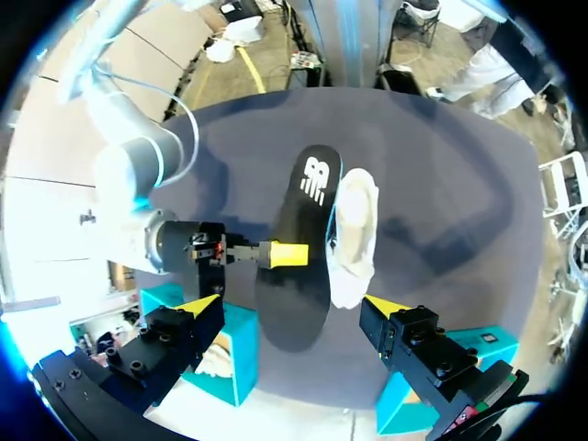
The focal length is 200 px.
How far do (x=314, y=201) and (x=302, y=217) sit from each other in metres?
0.022

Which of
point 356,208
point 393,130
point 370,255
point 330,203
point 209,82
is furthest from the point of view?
point 209,82

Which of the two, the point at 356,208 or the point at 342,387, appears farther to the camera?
the point at 342,387

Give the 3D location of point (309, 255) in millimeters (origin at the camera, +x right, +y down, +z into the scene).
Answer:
(18, 33, 205)

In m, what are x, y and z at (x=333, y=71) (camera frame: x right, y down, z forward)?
(0.189, -0.701, 0.667)

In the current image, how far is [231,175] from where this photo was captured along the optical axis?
0.516 meters

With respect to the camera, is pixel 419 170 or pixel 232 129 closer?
pixel 419 170

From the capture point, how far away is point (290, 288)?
0.207m

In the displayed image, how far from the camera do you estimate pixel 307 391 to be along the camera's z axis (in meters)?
0.440

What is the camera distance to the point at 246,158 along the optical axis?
1.652ft

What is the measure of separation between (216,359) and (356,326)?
0.425m

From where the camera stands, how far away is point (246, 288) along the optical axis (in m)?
0.498

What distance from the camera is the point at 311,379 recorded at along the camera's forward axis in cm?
43.9

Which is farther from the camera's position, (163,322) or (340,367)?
(340,367)

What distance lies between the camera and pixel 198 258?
0.180 metres

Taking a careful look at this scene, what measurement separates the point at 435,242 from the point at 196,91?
239.2 centimetres

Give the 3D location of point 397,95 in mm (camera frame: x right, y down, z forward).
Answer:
(290, -359, 390)

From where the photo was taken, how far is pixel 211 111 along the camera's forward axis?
550 mm

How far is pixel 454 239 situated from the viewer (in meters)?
0.352

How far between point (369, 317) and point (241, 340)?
0.416m

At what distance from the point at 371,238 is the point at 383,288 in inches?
6.42

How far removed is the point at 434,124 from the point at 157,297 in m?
0.918

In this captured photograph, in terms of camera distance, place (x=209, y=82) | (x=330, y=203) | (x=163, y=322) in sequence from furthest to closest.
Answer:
(x=209, y=82)
(x=330, y=203)
(x=163, y=322)
